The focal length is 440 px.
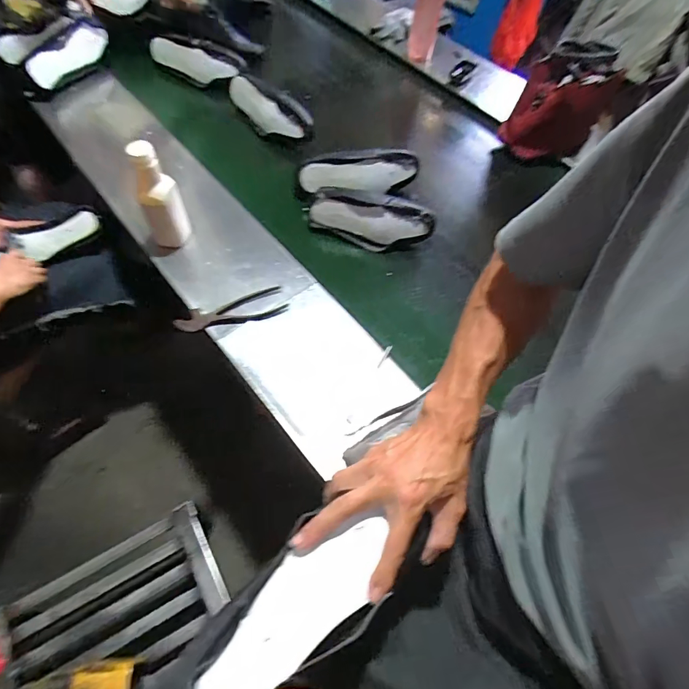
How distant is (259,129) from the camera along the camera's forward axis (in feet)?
3.75

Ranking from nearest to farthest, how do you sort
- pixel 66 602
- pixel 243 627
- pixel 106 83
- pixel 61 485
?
pixel 243 627 < pixel 66 602 < pixel 106 83 < pixel 61 485

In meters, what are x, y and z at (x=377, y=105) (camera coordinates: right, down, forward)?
(0.116, -0.830, 1.527)

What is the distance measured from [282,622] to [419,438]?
0.686 feet

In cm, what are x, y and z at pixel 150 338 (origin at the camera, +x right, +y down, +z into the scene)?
(-53.1, -1.8, 119.9)

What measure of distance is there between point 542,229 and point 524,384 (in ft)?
0.63

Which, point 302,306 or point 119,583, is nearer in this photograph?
point 302,306

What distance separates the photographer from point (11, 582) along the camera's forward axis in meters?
1.23

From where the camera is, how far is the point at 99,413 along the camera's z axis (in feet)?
4.20

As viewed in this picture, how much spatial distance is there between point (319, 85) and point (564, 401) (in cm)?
134.0

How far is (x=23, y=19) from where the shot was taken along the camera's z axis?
4.062 ft

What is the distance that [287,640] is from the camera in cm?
39.0

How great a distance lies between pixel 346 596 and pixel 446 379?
0.23 meters

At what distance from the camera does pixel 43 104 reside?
1115mm

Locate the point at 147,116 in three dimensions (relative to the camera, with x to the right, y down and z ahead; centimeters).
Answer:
(-51.8, -59.8, 115.1)

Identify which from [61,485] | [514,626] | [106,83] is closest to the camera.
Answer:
[514,626]

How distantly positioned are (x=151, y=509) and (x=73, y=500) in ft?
0.76

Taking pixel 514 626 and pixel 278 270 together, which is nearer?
pixel 514 626

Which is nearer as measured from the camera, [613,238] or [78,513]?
[613,238]

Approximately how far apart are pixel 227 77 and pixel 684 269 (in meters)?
1.26

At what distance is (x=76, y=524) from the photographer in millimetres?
1338

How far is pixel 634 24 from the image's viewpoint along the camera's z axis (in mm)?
1352

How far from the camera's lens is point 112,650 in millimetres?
888
